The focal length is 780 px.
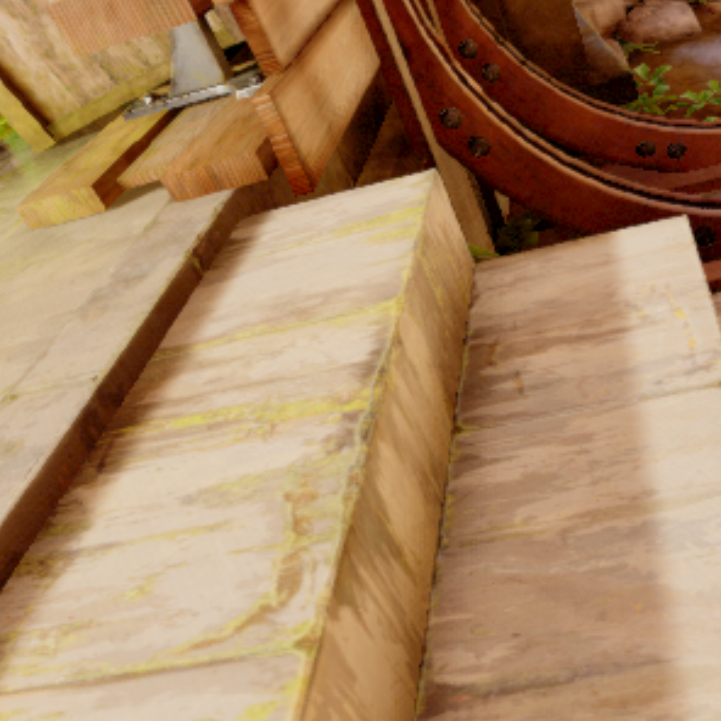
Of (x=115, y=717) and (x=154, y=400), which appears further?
(x=154, y=400)

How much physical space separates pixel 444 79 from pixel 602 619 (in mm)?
1860

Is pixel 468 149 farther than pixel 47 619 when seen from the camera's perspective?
Yes

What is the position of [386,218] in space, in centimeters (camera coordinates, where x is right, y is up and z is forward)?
(5, 28, 149)

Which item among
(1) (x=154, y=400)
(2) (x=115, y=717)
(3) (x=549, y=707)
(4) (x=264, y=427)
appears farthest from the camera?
(1) (x=154, y=400)

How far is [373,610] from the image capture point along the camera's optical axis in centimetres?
97

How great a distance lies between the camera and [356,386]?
1125 millimetres

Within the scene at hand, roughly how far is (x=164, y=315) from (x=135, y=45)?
1315 mm

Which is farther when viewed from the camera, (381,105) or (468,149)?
(381,105)

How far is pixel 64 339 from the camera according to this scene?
1.46 metres

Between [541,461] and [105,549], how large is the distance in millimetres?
598

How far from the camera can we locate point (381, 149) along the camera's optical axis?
8.39ft

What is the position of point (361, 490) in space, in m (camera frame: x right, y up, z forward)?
(0.01, -0.15, 0.99)

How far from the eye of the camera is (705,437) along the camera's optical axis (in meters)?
1.10

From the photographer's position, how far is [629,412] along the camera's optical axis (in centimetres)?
120

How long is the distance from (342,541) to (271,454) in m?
0.21

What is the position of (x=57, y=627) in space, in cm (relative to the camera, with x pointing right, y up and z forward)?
(-32, -28, 102)

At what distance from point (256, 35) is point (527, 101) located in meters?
1.77

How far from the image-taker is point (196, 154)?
1800 mm

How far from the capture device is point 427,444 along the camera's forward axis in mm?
1229

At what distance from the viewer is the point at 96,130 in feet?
8.65

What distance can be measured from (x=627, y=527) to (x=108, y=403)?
798 mm

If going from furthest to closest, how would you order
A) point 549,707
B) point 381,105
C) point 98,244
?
1. point 381,105
2. point 98,244
3. point 549,707
